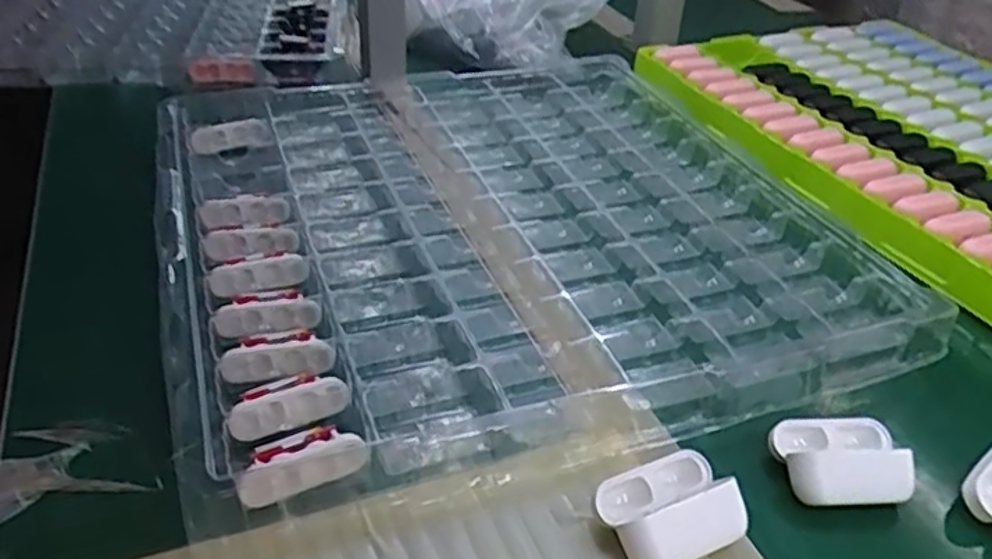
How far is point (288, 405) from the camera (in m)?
0.409
